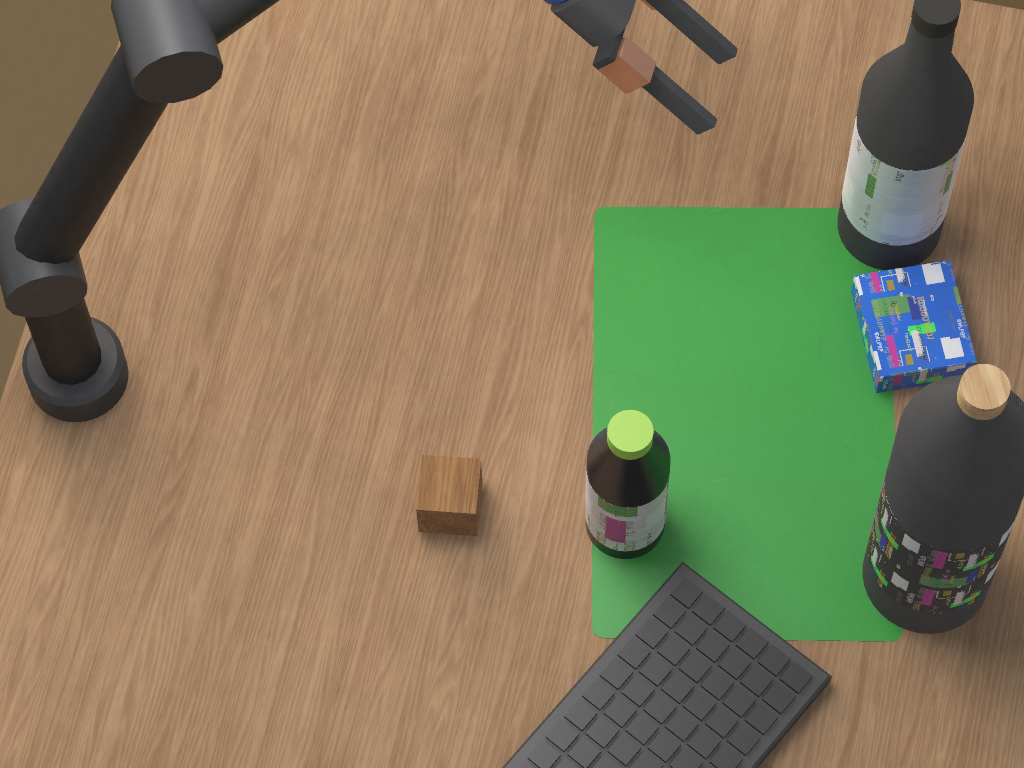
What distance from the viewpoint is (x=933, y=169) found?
2.015 metres

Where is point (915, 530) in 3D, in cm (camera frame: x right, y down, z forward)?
(25.7, 9.3, 188.5)

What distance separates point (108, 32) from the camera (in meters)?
3.345

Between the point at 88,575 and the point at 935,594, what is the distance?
58.3cm

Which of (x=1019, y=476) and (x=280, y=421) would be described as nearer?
(x=1019, y=476)

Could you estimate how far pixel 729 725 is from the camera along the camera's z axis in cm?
198.8

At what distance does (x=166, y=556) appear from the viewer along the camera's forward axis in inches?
81.25

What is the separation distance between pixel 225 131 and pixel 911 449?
2.094 feet

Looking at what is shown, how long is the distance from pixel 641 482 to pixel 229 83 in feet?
1.629

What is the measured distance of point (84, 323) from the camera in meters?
2.023

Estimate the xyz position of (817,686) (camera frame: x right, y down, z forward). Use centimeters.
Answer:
(20.7, 20.5, 200.2)

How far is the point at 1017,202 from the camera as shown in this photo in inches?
85.49

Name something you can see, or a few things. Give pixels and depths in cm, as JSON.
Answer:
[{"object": "bottle", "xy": [627, 486], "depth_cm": 195.1}]

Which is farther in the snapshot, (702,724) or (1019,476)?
(702,724)

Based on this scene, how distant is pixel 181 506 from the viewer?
6.822 feet

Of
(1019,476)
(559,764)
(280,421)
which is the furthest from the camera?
(280,421)

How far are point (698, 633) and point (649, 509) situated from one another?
98mm

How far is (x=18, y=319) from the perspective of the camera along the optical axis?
10.485 ft
